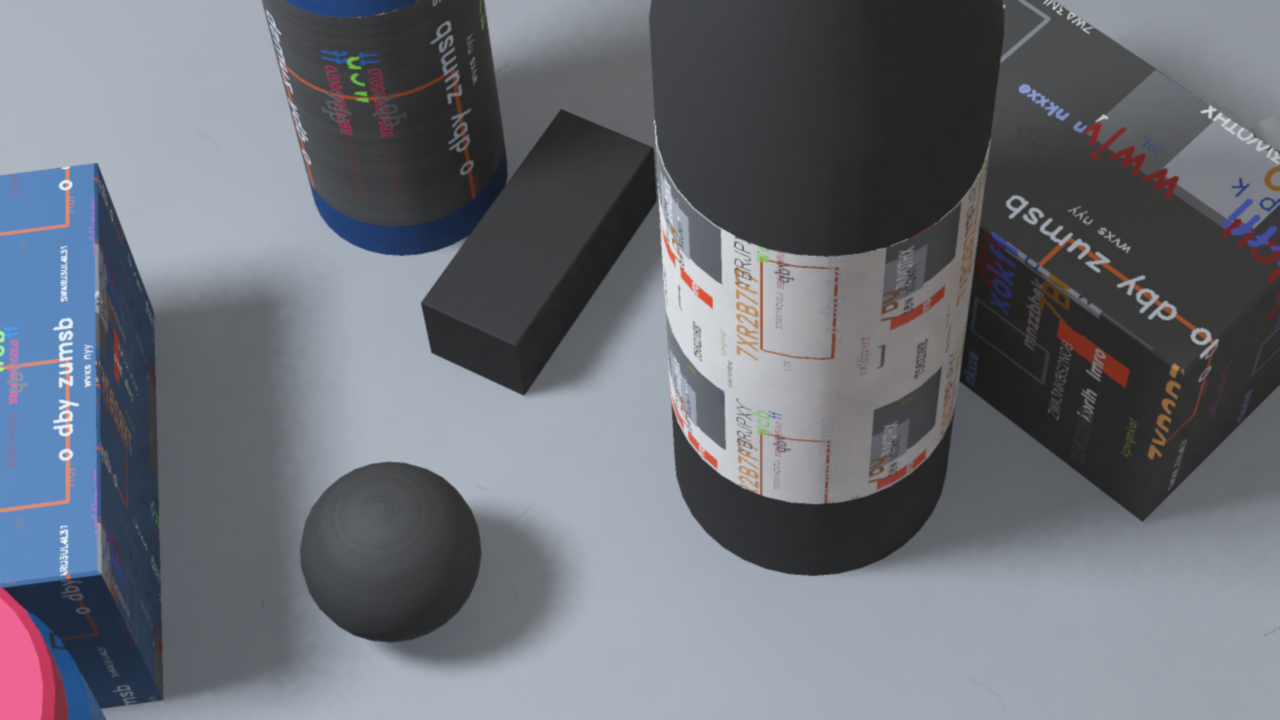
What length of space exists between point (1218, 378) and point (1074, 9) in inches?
6.99

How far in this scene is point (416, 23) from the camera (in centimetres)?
63.3

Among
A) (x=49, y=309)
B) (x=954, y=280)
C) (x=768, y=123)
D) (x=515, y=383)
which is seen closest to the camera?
(x=768, y=123)

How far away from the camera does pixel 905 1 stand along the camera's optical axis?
0.48 meters

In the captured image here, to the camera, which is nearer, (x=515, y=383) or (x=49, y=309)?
(x=49, y=309)

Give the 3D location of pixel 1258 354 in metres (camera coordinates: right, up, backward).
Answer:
(0.164, 0.001, -0.637)

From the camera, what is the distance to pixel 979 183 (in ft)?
1.77

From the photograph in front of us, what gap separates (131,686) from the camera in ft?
2.06

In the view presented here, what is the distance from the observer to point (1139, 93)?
0.64 meters

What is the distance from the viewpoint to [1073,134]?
633 mm

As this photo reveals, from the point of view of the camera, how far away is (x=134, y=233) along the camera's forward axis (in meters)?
0.72

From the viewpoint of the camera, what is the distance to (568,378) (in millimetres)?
689

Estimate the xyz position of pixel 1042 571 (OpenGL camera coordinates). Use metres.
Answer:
(0.109, -0.057, -0.649)

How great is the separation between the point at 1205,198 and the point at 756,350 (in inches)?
5.40

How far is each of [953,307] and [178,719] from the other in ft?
0.77

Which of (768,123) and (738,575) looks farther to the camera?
(738,575)

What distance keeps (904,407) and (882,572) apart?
0.252 feet

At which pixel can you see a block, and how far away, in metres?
(540, 251), 0.680 metres
